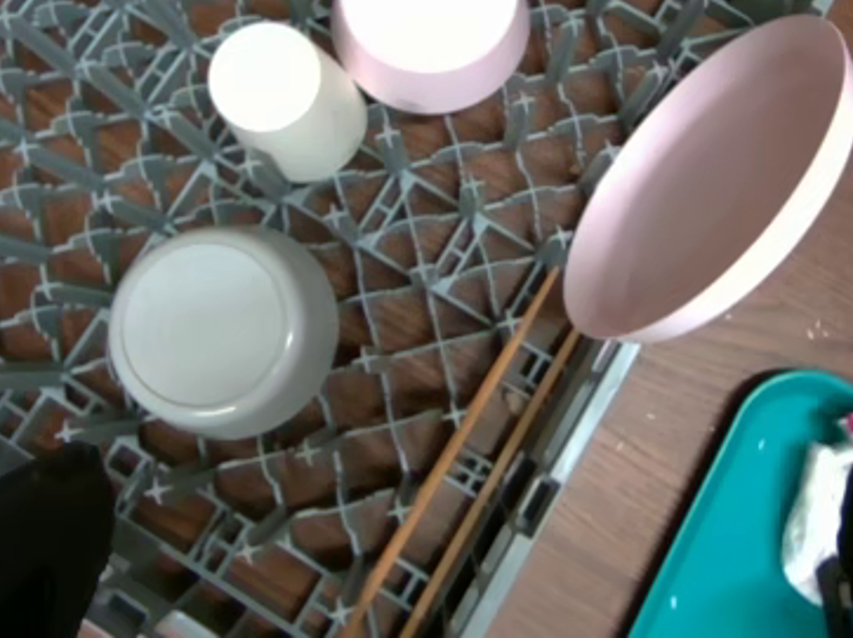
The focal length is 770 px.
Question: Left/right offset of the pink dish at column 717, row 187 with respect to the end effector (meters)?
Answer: Right: 0.120 meters.

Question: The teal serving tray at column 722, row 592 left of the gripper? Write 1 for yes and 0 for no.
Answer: 0

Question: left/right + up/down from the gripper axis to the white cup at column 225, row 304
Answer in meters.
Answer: Left: 0.126 meters and down: 0.134 meters.

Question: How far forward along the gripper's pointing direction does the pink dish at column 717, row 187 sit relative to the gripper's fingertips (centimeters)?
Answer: About 28.5 centimeters.

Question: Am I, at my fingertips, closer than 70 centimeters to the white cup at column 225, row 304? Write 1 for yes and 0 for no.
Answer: 1

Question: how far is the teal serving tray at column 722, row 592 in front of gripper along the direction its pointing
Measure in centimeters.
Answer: About 23.6 centimeters.

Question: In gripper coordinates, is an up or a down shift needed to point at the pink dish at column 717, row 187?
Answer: Down.

